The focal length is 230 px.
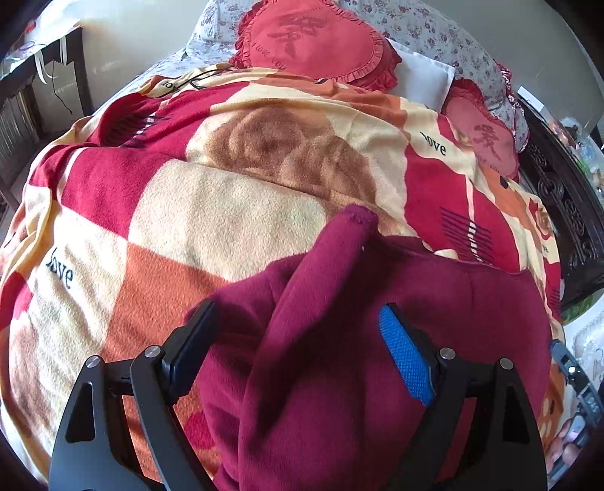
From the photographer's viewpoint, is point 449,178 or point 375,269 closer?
point 375,269

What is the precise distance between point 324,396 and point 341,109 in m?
0.277

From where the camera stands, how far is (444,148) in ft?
1.053

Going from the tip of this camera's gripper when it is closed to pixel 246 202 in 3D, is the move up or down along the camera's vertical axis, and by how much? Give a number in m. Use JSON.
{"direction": "up", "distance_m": 0.067}

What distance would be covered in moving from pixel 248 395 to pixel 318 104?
0.272 m

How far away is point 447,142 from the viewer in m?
0.327

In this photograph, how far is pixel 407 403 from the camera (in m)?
0.109

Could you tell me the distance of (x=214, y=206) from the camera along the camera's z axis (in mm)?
152

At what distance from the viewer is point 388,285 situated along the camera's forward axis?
0.139 metres

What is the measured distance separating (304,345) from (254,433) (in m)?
0.059

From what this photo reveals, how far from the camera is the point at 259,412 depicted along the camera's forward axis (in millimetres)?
98

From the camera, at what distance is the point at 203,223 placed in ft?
0.482

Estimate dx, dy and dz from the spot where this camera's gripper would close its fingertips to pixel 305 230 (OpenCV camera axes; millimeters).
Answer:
(5, -47, 31)

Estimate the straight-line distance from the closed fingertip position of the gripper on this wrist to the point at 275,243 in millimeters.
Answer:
46

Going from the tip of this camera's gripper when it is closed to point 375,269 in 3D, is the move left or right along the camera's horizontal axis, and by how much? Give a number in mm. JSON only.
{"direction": "right", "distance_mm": 48}

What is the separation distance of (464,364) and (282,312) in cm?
8.4

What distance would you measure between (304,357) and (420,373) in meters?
0.063

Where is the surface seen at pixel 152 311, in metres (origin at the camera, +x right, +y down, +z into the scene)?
(-0.104, 0.045, 0.138)

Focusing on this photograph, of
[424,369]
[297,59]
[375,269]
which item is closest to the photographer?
[424,369]

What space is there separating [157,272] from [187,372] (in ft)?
0.317

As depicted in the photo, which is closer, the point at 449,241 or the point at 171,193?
the point at 171,193

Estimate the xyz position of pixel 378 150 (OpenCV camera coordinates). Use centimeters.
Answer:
(9.7, -11.9, 25.5)

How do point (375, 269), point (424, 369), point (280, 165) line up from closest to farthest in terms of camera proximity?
point (424, 369) → point (375, 269) → point (280, 165)

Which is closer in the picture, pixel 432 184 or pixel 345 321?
pixel 345 321

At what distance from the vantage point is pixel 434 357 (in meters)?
0.068

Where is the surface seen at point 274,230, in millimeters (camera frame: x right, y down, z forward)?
(-16, -11, 156)

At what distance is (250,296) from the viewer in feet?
0.421
